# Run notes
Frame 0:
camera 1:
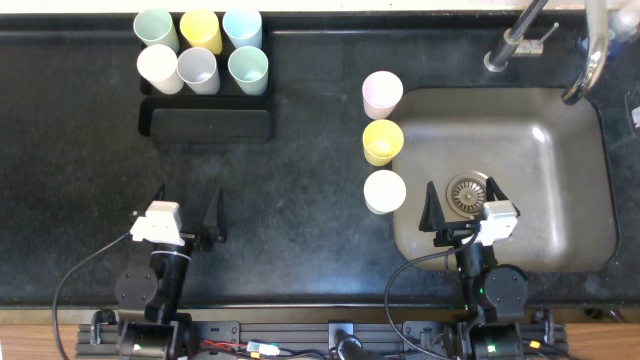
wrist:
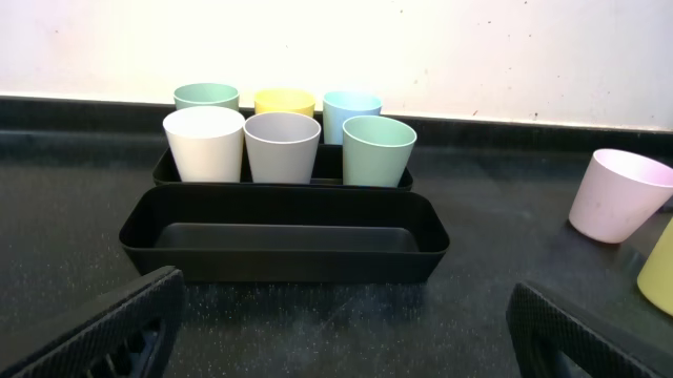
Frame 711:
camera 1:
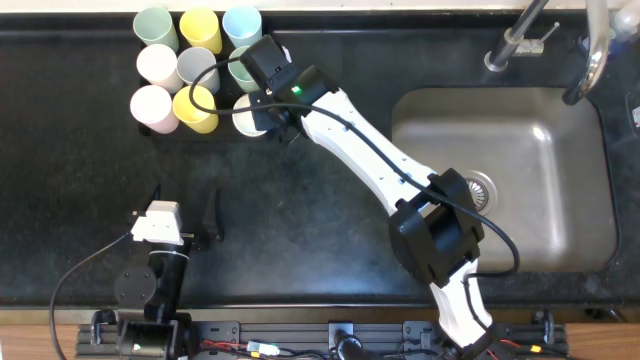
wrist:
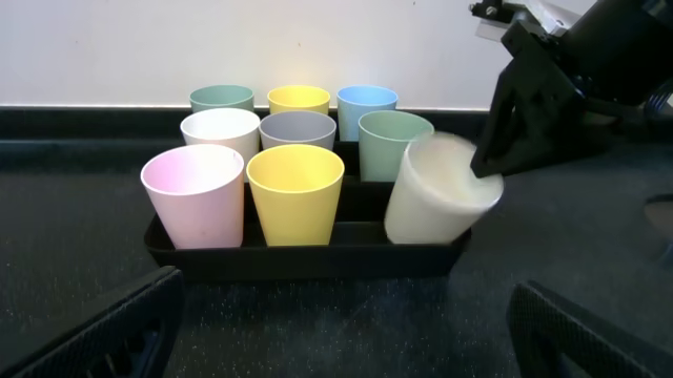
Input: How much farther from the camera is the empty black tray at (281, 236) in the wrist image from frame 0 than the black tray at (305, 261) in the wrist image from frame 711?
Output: 0.062 metres
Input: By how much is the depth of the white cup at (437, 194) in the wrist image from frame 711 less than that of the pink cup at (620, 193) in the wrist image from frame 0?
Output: 0.101 metres
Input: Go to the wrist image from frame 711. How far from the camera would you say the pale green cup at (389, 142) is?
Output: ~0.335 metres
